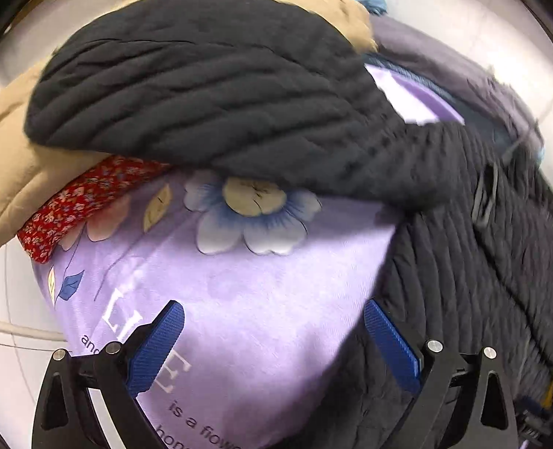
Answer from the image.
The Euclidean distance from the surface at (295, 278) to the surface at (325, 201) measures 9 cm.
The Euclidean distance from the surface at (277, 394) to the surface at (331, 377) measures 5 cm.
The Euclidean distance from the surface at (147, 357) to the surface at (275, 260) measures 17 cm.
The estimated depth of the surface at (325, 201) from the camera is 26 cm.
Depth-wise, of the surface at (331, 377) and the surface at (197, 184), the nearer is the surface at (331, 377).
The depth of the surface at (147, 357) is 7 cm.
Measured from the camera, the farther of the surface at (277, 394) and the surface at (275, 260) is the surface at (275, 260).
